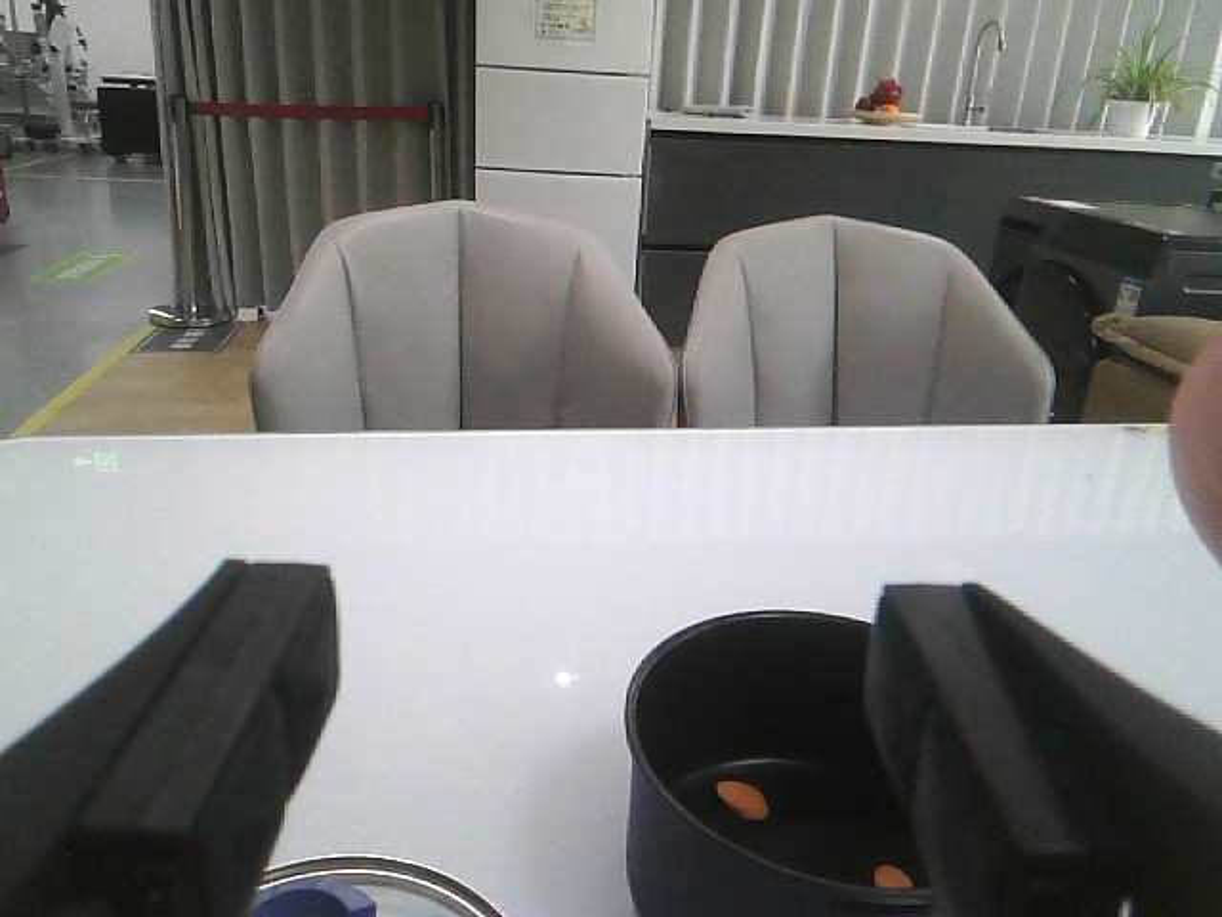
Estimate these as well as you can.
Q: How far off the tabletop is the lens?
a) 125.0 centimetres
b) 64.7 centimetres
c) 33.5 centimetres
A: c
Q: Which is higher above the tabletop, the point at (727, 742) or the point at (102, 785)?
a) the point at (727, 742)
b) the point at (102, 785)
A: b
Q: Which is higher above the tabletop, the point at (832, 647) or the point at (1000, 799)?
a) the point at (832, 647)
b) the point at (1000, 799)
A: b
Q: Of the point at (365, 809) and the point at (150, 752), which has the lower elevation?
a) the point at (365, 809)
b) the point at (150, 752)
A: a
